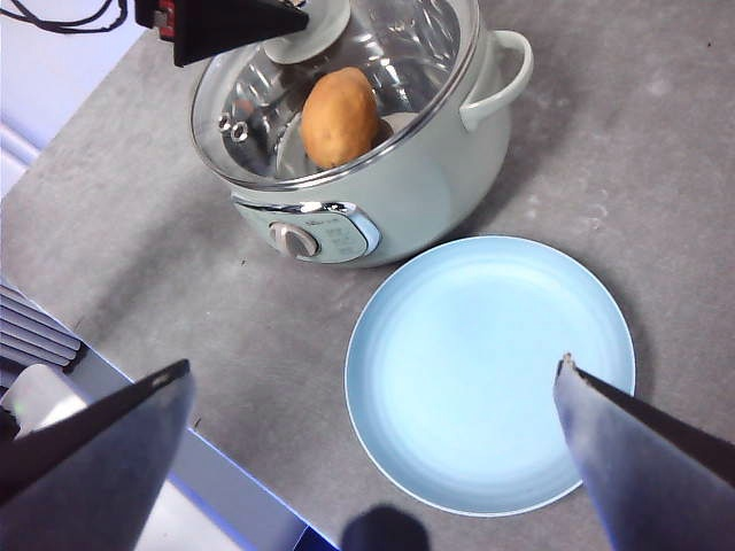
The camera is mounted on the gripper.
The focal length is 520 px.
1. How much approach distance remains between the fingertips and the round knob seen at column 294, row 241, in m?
About 0.258m.
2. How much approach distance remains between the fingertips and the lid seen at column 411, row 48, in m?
About 0.380m.
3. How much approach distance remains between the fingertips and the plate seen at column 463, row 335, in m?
About 0.236m.
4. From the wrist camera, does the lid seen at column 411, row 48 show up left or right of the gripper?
Right.
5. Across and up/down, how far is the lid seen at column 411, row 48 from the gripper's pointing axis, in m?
0.032m right, 0.092m up.
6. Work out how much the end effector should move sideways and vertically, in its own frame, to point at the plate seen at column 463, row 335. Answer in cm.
6.7cm right, 11.5cm down.
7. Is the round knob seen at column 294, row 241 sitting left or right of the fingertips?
Left.
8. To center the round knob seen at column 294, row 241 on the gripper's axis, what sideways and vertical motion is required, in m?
0.061m left, 0.046m down.
